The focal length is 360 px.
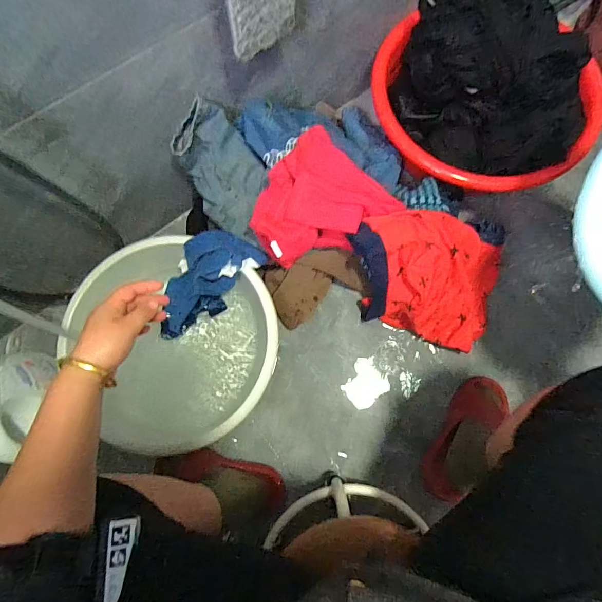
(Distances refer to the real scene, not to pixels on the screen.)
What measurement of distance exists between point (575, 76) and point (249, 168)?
0.69 metres

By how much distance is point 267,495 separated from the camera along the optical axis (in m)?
0.67

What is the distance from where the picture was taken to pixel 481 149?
732mm

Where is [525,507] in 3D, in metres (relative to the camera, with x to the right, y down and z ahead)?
(0.250, 0.229, 0.403)

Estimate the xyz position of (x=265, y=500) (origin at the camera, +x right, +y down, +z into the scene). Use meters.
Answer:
(-0.066, 0.367, 0.666)

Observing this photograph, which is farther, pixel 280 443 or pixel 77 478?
pixel 280 443

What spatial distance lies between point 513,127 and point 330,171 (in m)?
0.38

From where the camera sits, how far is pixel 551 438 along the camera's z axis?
407 millimetres

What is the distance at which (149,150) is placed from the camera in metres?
0.65

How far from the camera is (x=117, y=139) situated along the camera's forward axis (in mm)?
593

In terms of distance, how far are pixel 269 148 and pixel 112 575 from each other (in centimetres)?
61.6

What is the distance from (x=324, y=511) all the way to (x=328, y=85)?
3.019 feet

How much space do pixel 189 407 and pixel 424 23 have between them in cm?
89.6

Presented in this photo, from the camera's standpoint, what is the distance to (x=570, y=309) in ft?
2.52

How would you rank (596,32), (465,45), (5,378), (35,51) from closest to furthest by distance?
(35,51) < (5,378) < (465,45) < (596,32)

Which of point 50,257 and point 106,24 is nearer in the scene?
point 106,24

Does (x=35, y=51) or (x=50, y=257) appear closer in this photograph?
(x=35, y=51)

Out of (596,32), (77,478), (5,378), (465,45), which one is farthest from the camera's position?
(596,32)

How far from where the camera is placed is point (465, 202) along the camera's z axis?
848 millimetres

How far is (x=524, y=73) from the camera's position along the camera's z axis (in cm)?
69.6

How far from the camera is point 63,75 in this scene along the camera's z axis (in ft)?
1.52

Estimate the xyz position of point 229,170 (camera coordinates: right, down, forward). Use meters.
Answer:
(-0.134, -0.245, 0.679)

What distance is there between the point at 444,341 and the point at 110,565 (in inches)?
25.96
